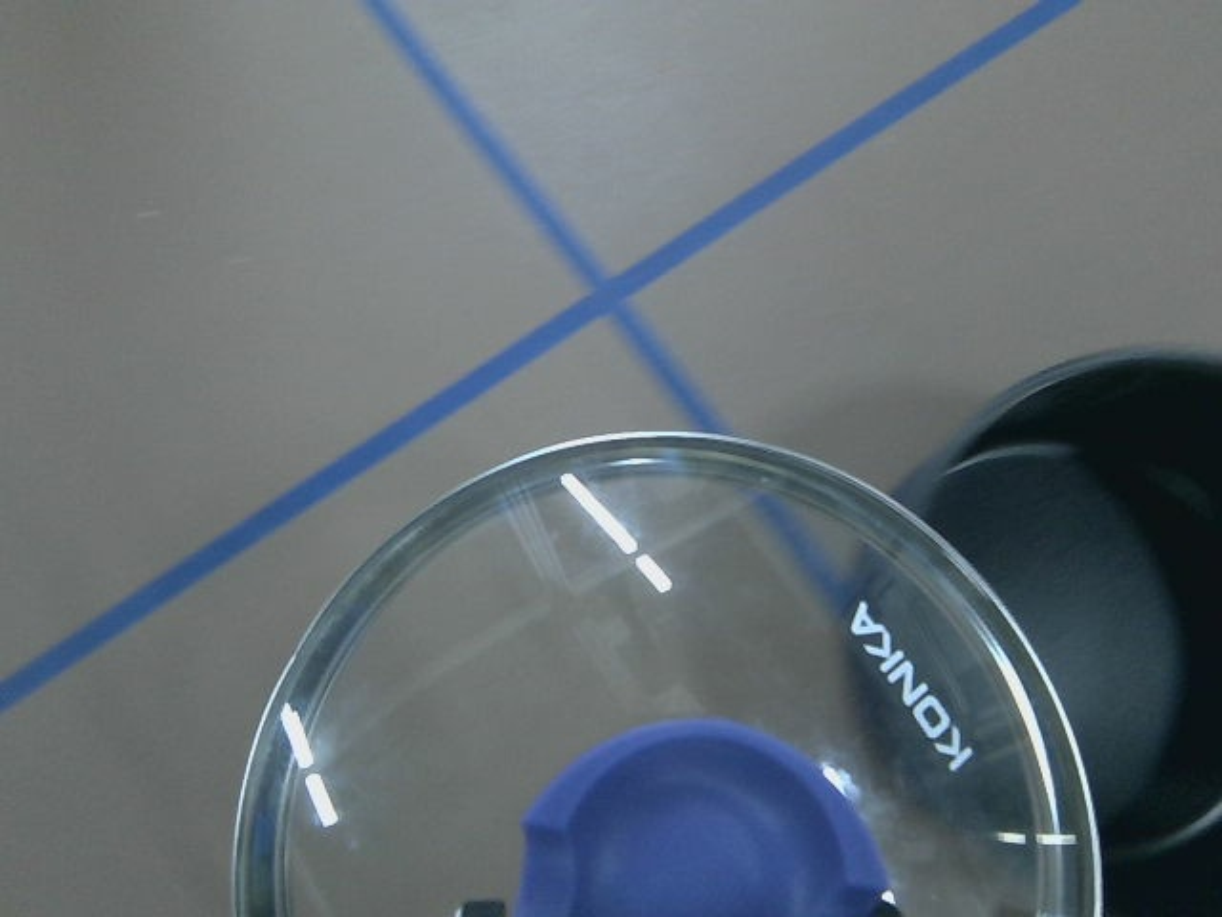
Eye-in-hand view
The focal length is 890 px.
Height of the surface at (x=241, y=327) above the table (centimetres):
0.0
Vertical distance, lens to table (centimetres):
33.6
